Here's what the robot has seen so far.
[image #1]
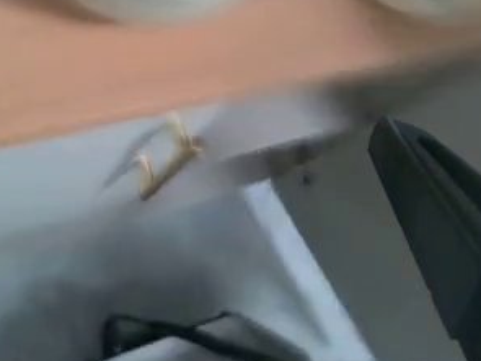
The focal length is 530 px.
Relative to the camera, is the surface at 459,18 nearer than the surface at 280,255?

yes

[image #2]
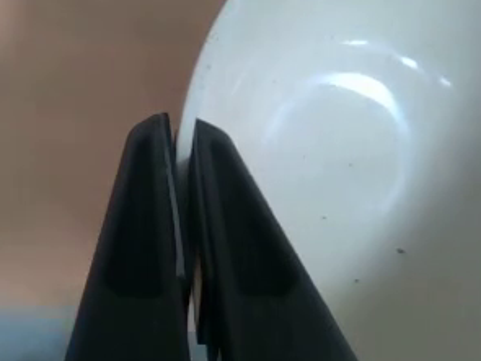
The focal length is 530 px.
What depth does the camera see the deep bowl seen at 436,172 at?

around 21.1 centimetres

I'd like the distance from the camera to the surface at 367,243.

around 20.8 centimetres

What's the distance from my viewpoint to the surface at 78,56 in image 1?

around 26.9 centimetres

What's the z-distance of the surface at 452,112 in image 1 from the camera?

around 73.3 centimetres

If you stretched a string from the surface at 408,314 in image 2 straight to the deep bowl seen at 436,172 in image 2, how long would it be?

around 5.3 centimetres

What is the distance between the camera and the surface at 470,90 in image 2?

around 20.4 centimetres

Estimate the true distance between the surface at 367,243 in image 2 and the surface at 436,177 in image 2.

around 3.5 centimetres

